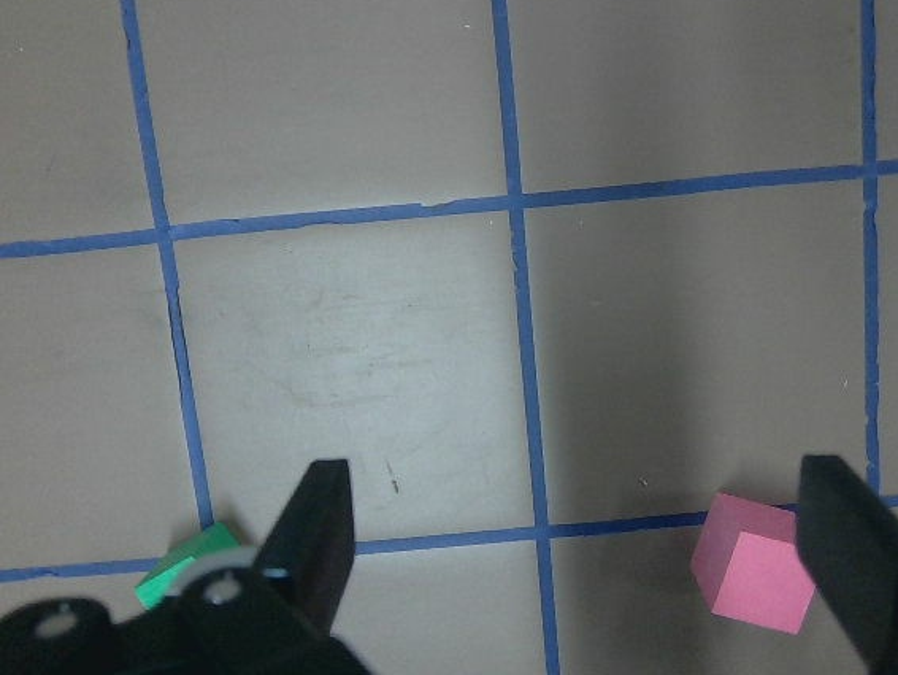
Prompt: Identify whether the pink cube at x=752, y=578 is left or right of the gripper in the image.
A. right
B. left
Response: A.

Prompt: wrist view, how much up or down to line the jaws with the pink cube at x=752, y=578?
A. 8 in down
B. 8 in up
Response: A.

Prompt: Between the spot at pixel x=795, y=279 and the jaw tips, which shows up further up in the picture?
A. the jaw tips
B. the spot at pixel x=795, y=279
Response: B.

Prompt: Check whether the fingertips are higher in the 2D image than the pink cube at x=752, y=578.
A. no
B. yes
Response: B.

